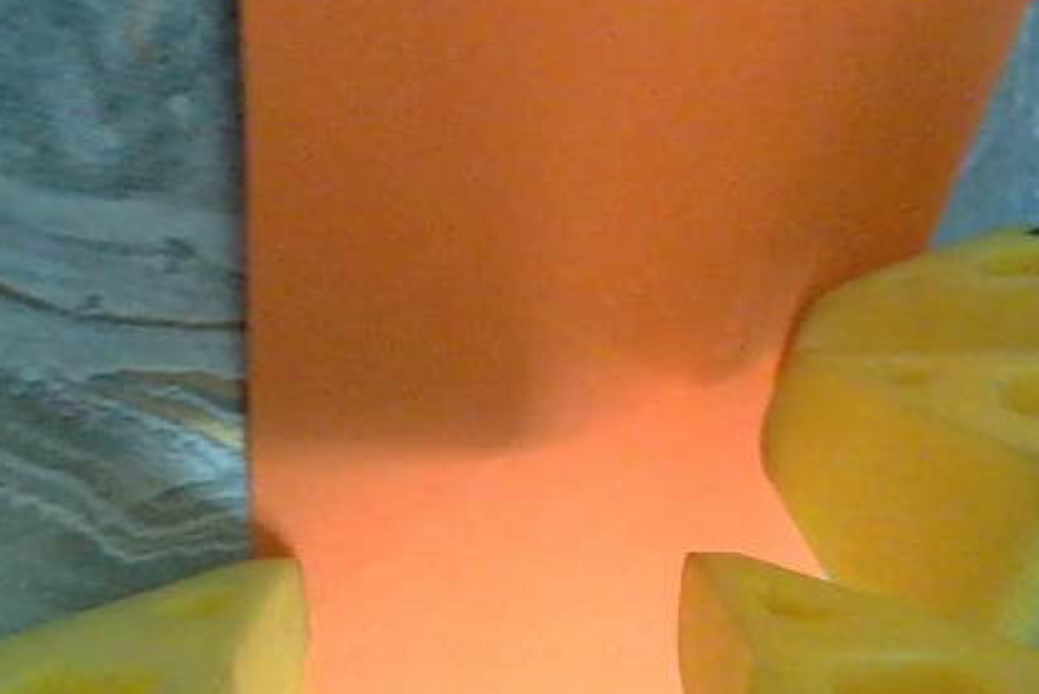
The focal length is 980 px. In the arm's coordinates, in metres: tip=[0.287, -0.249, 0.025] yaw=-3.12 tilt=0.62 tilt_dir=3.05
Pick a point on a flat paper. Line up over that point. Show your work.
Flat paper: pixel (637, 18)
Spot straight below the gripper: (425, 538)
Gap right in the picture ≈ 0.023 m
Gap up in the picture ≈ 0.052 m
Picture right, in the arm's axes = (cos(yaw), sin(yaw)) = (cos(-3.12), sin(-3.12)) = (-1.000, -0.022)
Picture up, in the arm's axes = (-sin(yaw), cos(yaw)) = (0.022, -1.000)
Move = gap right * picture right + gap up * picture up = 0.023 * (-1.000, -0.022) + 0.052 * (0.022, -1.000) = (-0.022, -0.053) m
Goal = tip + move = (0.287, -0.249) + (-0.022, -0.053) = (0.265, -0.302) m
Distance to move = sqrt((-0.022)^2 + (-0.053)^2) = 0.057 m
Lined up before the move (within 0.02 m)? 0.057 >= 0.02, so no
